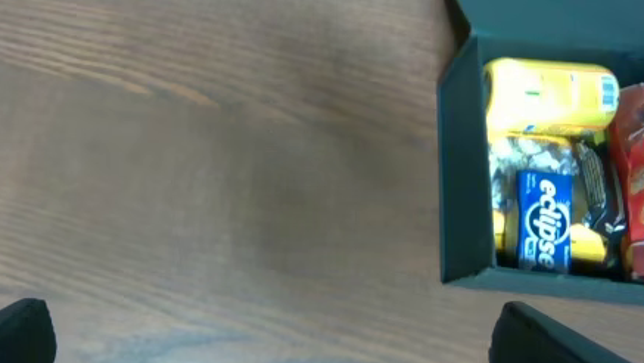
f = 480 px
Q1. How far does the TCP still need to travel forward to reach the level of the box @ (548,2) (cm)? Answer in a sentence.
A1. The along-axis distance from the fingertips to the box @ (548,2) works out to 36.7 cm.

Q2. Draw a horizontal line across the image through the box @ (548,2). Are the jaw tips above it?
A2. Nope.

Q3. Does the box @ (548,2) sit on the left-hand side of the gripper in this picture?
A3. nope

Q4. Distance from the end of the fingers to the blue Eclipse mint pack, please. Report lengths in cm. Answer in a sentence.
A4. Measured from the fingertips, the blue Eclipse mint pack is 31.4 cm away.

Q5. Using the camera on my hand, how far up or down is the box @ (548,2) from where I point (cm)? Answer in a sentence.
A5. In the wrist camera image, the vertical offset of the box @ (548,2) from the gripper's pointing line is 1.1 cm up.

